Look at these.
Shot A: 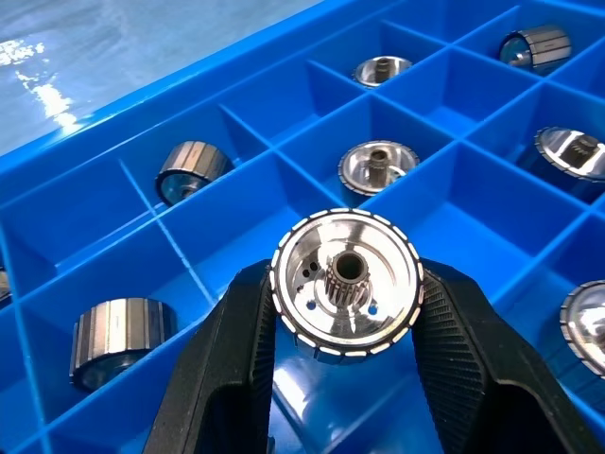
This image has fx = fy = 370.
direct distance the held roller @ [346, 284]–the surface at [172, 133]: 12.6 cm
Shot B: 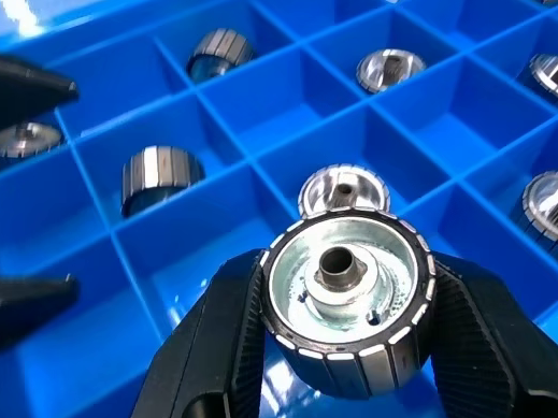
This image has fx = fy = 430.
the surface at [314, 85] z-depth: 22.4 cm
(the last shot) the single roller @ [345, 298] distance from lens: 8.0 cm
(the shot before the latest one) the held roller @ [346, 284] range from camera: 8.1 cm
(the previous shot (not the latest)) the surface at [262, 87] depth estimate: 18.7 cm
